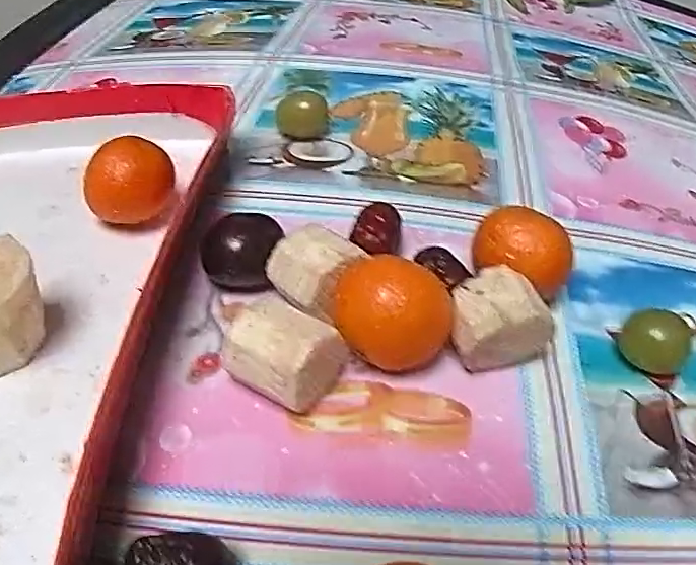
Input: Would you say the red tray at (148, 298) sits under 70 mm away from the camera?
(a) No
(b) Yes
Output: a
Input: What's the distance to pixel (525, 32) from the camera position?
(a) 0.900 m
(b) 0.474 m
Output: b
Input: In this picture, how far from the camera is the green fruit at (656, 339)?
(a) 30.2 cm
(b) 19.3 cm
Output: b
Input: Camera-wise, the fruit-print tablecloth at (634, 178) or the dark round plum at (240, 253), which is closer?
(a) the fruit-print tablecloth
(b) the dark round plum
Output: b
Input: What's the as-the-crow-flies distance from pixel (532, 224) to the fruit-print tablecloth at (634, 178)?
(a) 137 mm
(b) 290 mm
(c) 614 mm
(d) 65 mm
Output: a
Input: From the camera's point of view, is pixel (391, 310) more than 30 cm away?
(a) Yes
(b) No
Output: b
